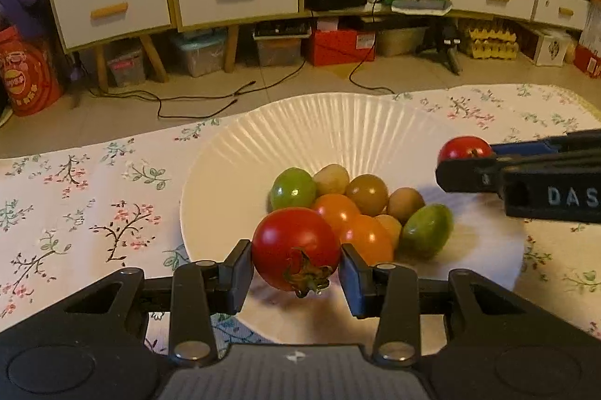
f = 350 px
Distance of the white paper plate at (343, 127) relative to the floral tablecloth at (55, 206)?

25.2 cm.

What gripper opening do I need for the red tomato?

3.6 cm.

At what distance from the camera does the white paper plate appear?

27.0 cm.

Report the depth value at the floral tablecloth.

24.3 cm.

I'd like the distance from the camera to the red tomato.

13.0 cm.

